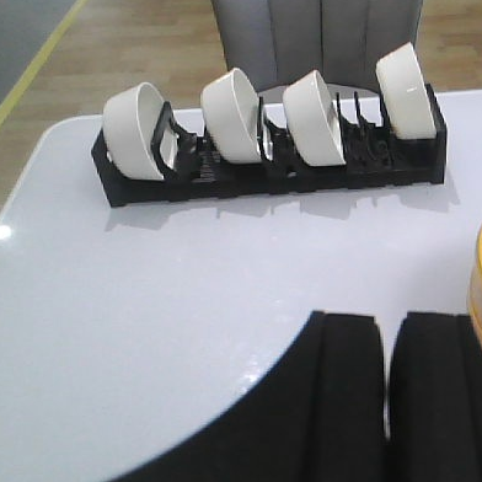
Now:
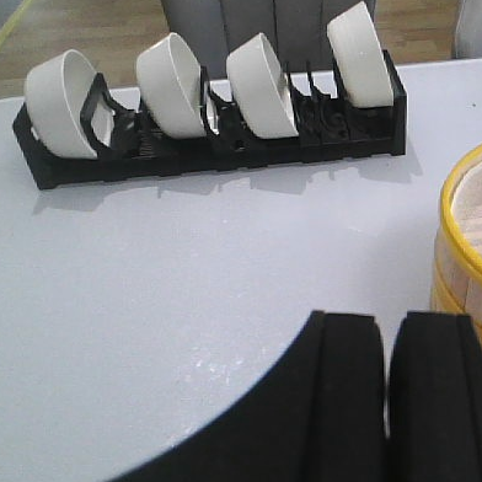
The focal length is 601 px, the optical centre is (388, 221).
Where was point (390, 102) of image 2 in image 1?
[432, 135]
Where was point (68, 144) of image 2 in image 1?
[138, 167]
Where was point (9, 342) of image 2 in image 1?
[88, 350]
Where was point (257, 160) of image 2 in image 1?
[306, 185]
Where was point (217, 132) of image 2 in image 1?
[270, 158]
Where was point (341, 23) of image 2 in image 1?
[389, 63]
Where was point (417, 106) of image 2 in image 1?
[457, 134]
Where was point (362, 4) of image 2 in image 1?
[408, 45]
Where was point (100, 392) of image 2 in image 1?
[168, 400]
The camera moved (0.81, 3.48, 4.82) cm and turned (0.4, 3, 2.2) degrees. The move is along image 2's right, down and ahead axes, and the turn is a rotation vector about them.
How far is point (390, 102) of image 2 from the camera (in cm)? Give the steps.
In image 1: (432, 135)
Lens distortion: small
With the camera's turn undone = (432, 135) rotated by (-0.4, -3, -2.2) degrees = (397, 138)
Shift in y = 138 - 102 = 36 px
Pixels from centre = 138 - 221 = -83 px
Depth = (focal length * move down - pixels from centre * move ahead) / shift = (601 * 3.48 - (-83) * 4.82) / 36 = (2091.48 - (-400.06)) / 36 = 2491.54 / 36 = 69.2 cm
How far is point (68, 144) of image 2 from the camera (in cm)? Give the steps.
In image 1: (138, 167)
Lens distortion: small
With the camera's turn undone = (138, 167) rotated by (-0.4, -3, -2.2) degrees = (99, 180)
Shift in y = 180 - 144 = 36 px
Pixels from centre = 180 - 221 = -41 px
Depth = (focal length * move down - pixels from centre * move ahead) / shift = (601 * 3.48 - (-41) * 4.82) / 36 = (2091.48 - (-197.62)) / 36 = 2289.1 / 36 = 63.6 cm
